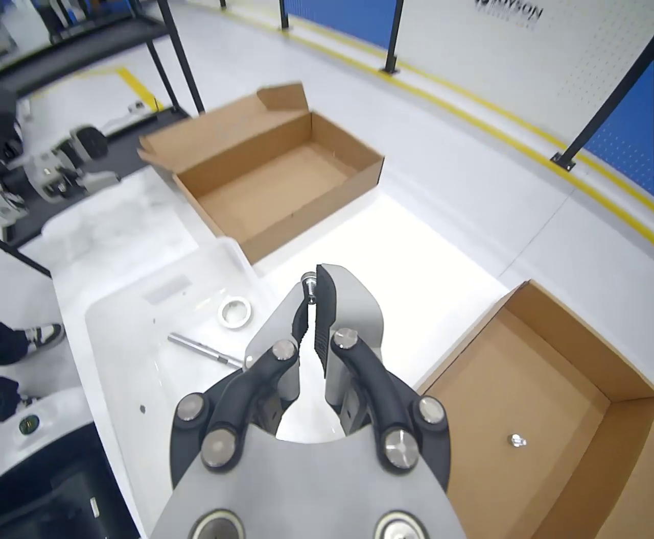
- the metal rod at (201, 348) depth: 33.6 centimeters
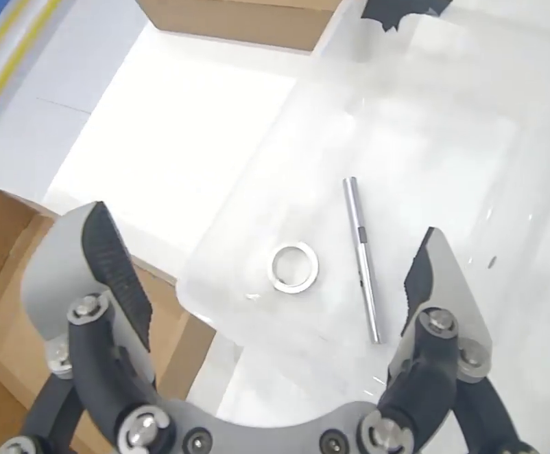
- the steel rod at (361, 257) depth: 30.0 centimeters
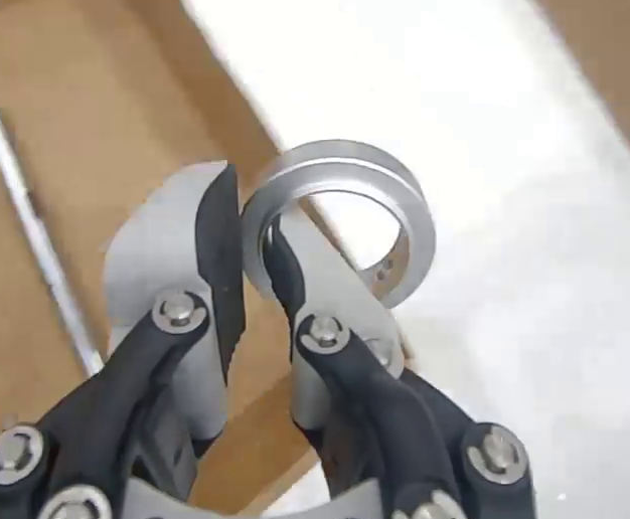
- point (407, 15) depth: 36.8 centimeters
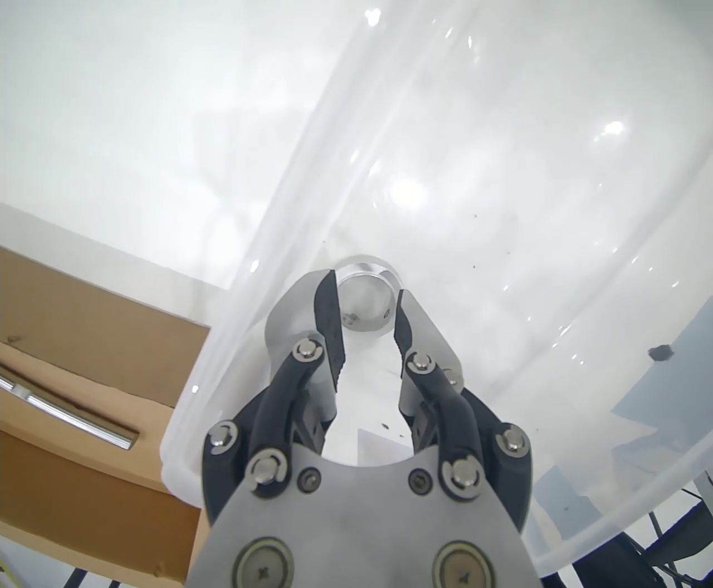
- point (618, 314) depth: 17.3 centimeters
